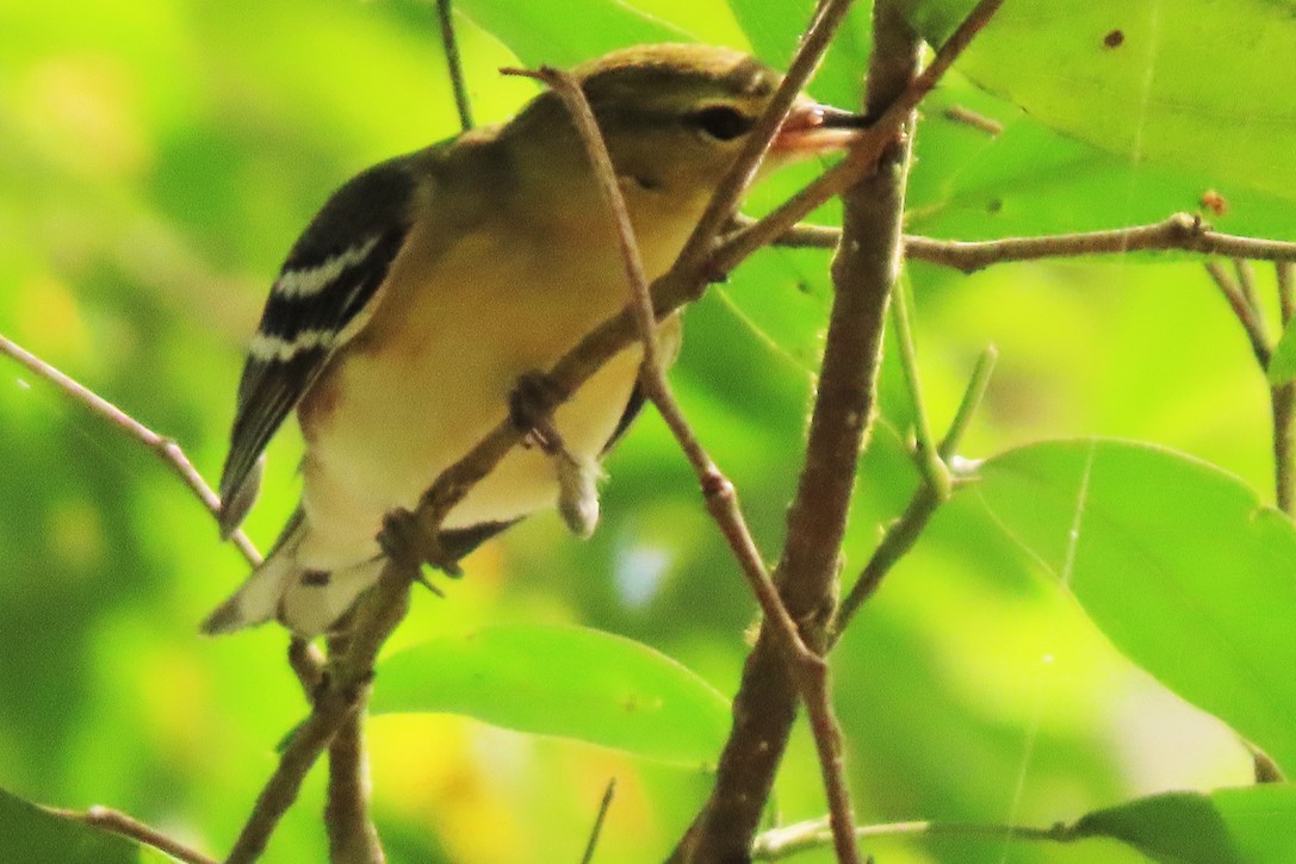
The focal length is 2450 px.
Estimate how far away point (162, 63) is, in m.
0.508
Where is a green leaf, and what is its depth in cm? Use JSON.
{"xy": [1200, 594], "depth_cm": 31.8}
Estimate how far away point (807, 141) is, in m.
0.318
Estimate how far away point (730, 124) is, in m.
0.353
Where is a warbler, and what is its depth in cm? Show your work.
Pixel: (478, 314)
Edge pixels: (203, 628), (730, 50)
Size in the image = √((730 - 203)² + (628 - 50)²) = 782 px
Physical size ≈ 12.0 cm
Distance from the camera = focal length · physical size / size in the image = 2450 · 12.0 / 782 = 37.6 cm
